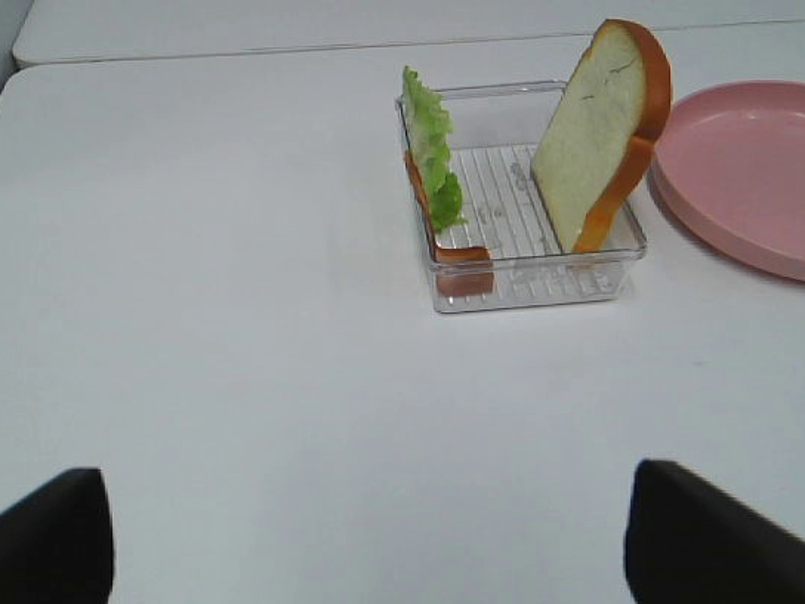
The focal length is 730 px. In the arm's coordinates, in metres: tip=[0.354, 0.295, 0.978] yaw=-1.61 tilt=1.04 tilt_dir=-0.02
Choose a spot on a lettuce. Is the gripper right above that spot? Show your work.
Lettuce: at (432, 141)
Going straight down, the gripper lands: below the image
Error right in the image ≈ 0.043 m
Error up in the image ≈ 0.339 m
Image right, in the arm's axes = (cos(yaw), sin(yaw)) = (cos(-1.61), sin(-1.61)) = (-0.039, -0.999)
Image up, in the arm's axes = (-sin(yaw), cos(yaw)) = (0.999, -0.039)
Move = error right * image right + error up * image up = 0.043 * (-0.039, -0.999) + 0.339 * (0.999, -0.039) = (0.337, -0.056) m
Goal = tip + move = (0.354, 0.295) + (0.337, -0.056) = (0.691, 0.239) m
Distance to move = sqrt(0.337^2 + (-0.056)^2) = 0.342 m
Lined up (within 0.02 m)? 0.342 >= 0.02, so no
